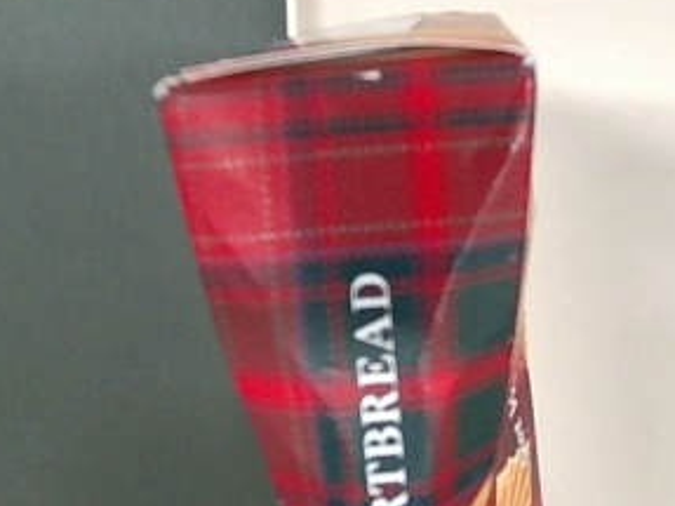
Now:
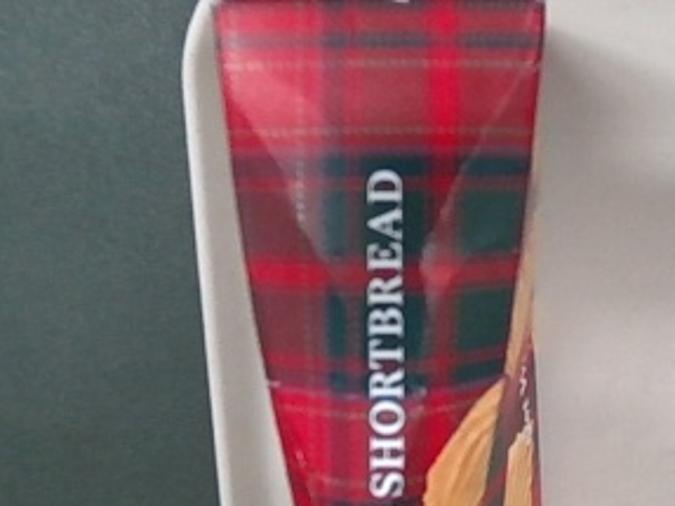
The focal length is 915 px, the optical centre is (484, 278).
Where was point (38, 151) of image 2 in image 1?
[172, 5]
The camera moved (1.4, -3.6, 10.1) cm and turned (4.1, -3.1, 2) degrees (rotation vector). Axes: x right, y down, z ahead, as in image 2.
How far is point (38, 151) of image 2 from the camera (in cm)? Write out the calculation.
In image 1: (172, 5)
Lens distortion: small
Without the rotation = (172, 5) rotated by (-4.1, 3.1, -2) degrees = (223, 89)
Parallax in x = 223 - 38 = 185 px
Pixels from centre = 223 - 484 = -261 px
Depth = (focal length * move right - pixels from centre * move ahead) / parallax = (915 * 1.4 - (-261) * 10.1) / 185 = (1281 - (-2636.1)) / 185 = 3917.1 / 185 = 21.2 cm
